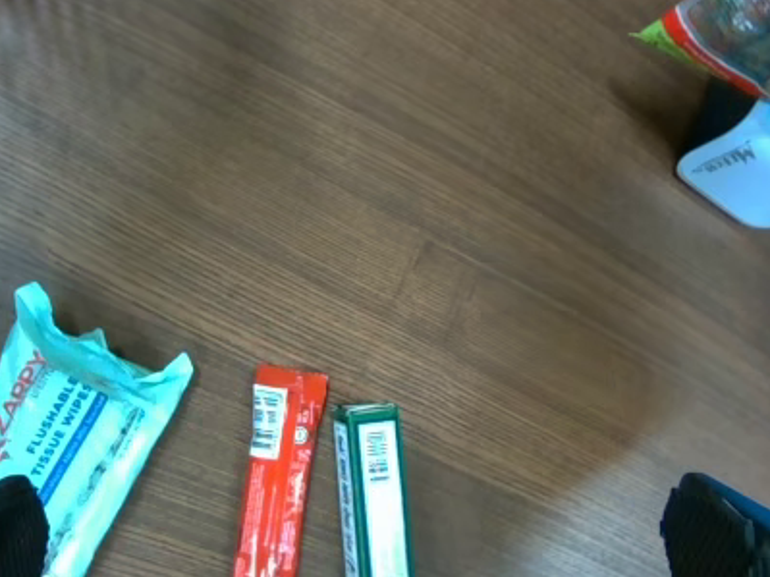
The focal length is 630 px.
What move in the plane normal to the approach direction makes the tool tip face the green box seen at (377, 529) head-on? Round it.
Answer: Right by 0.01m, then down by 0.14m.
How far forward must the end effector still travel before its fingertips come level with the green box seen at (377, 529)? Round it.
Answer: About 0.13m.
